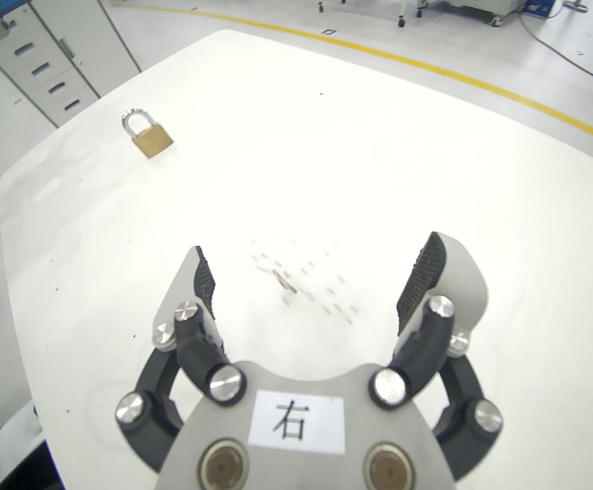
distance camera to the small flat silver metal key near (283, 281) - 7.9 inches
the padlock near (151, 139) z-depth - 11.8 inches
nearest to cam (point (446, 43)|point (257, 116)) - Point (257, 116)
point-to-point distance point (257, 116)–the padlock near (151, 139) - 6.1 inches
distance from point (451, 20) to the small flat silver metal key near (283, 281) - 124.3 inches
